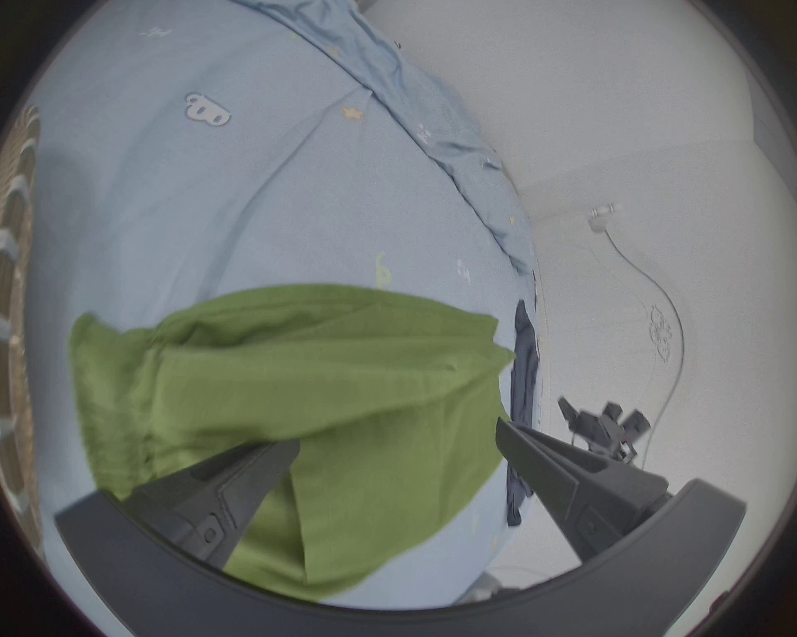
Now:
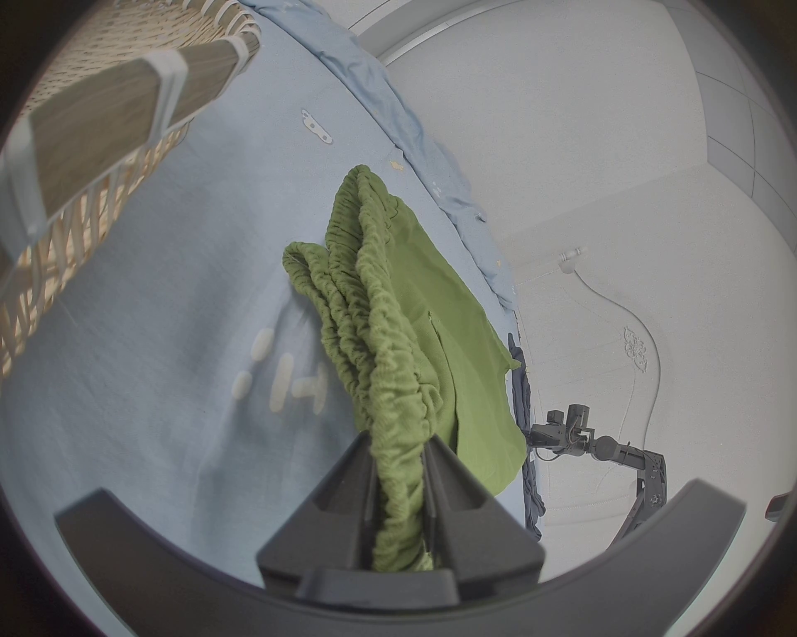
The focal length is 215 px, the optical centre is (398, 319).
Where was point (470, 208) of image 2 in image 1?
[473, 154]
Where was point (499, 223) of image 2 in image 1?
[523, 168]
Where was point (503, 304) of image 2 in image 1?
[517, 266]
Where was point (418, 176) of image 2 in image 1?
[397, 120]
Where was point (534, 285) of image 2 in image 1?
[559, 243]
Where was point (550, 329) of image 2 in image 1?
[571, 294]
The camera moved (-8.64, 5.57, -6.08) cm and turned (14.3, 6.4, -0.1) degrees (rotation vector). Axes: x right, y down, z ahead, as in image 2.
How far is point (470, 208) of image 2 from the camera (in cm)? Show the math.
Match in image 1: (473, 154)
Lens distortion: too large to triangulate
Depth by eye ≈ 57.4 cm
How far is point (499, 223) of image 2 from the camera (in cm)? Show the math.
Match in image 1: (523, 168)
Lens distortion: too large to triangulate
Depth by eye ≈ 155.4 cm
